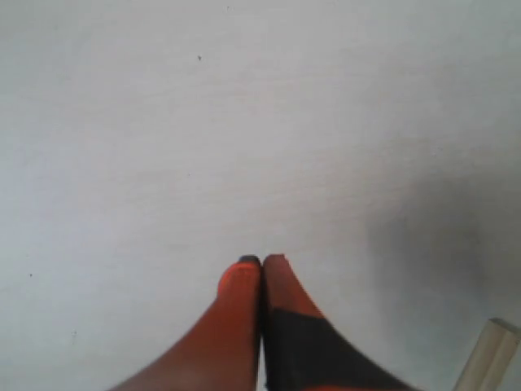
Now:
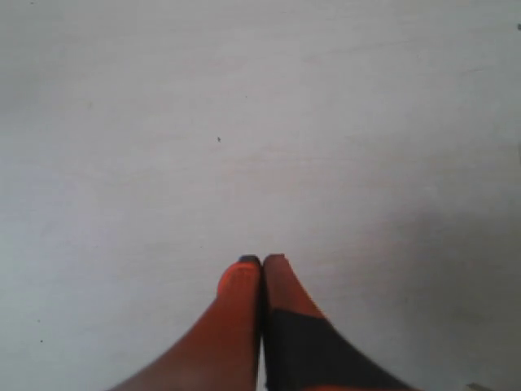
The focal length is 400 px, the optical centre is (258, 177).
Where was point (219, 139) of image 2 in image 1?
[202, 57]
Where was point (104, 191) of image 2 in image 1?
[83, 121]
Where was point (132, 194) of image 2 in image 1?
[113, 123]
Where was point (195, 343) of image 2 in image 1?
on the gripper
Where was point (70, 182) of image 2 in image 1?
[45, 114]
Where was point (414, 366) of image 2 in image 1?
[419, 287]
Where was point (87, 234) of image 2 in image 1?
[69, 168]
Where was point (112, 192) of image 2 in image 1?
[92, 122]
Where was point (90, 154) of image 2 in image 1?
[63, 81]
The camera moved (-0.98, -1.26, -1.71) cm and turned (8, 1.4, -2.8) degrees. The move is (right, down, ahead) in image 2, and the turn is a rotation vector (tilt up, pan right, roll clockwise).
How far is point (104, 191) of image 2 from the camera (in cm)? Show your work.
Same point in image 1: (83, 121)
Lens distortion: small
Without the rotation = (83, 121) rotated by (-8, -1.4, 2.8) degrees = (75, 168)
Shift in x = 75 - 104 = -29 px
Pixels from centre = 75 - 258 = -183 px
Depth = (focal length * move right - pixels from centre * move ahead) / shift = (400 * (-0.98) - (-183) * (-1.71)) / (-29) = (-392 - 312.93) / (-29) = -704.93 / (-29) = 24.3 cm
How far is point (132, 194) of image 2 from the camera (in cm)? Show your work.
Same point in image 1: (113, 123)
Lens distortion: small
Without the rotation = (113, 123) rotated by (-8, -1.4, 2.8) degrees = (105, 172)
Shift in x = 105 - 132 = -27 px
Pixels from centre = 105 - 258 = -153 px
Depth = (focal length * move right - pixels from centre * move ahead) / shift = (400 * (-0.98) - (-153) * (-1.71)) / (-27) = (-392 - 261.63) / (-27) = -653.63 / (-27) = 24.2 cm
